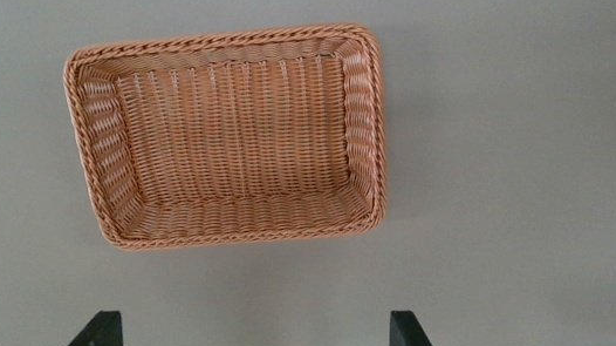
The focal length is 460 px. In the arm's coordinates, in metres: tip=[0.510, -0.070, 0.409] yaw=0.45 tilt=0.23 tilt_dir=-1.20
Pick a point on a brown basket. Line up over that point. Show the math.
Brown basket: pixel (224, 137)
Spot straight below the gripper: (282, 94)
Gap right in the image ~ -0.073 m
Gap up in the image ~ -0.052 m
Image right, in the arm's axes = (cos(yaw), sin(yaw)) = (cos(0.45), sin(0.45)) = (0.900, 0.435)
Image up, in the arm's axes = (-sin(yaw), cos(yaw)) = (-0.435, 0.900)
Move = gap right * image right + gap up * image up = -0.073 * (0.900, 0.435) + (-0.052) * (-0.435, 0.900) = (-0.043, -0.079) m
Goal = tip + move = (0.510, -0.070) + (-0.043, -0.079) = (0.467, -0.149) m
Distance to move = sqrt((-0.043)**2 + (-0.079)**2) = 0.090 m
Lined up already (within 0.02 m)? 0.090 >= 0.02, so no
